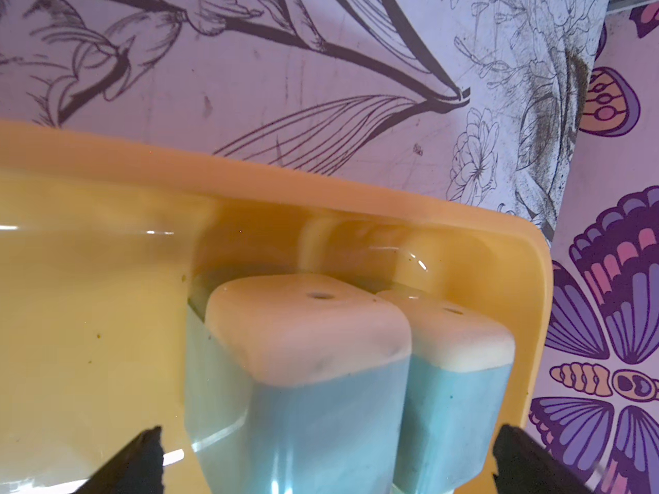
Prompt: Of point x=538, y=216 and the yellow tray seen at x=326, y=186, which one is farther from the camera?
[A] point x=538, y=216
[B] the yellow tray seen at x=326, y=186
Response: A

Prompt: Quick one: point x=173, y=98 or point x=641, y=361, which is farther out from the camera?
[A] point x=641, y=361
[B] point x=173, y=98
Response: A

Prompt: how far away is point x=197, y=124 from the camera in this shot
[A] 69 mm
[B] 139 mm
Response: B

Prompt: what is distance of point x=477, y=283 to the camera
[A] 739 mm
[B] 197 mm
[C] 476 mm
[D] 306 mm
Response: B

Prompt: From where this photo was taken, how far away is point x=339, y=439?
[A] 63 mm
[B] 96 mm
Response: B

